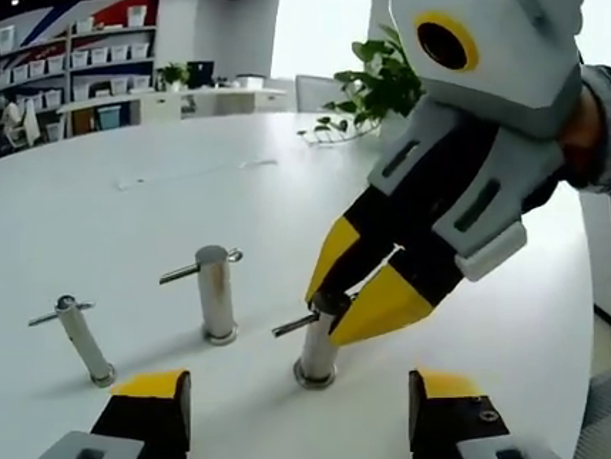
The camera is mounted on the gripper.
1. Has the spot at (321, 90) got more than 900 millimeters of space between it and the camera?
Yes.
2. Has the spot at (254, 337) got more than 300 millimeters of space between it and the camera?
No.
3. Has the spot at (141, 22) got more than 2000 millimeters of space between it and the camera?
Yes.
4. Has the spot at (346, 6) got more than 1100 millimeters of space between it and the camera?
Yes.
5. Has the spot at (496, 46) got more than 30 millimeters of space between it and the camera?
Yes.
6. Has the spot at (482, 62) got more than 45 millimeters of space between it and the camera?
Yes.
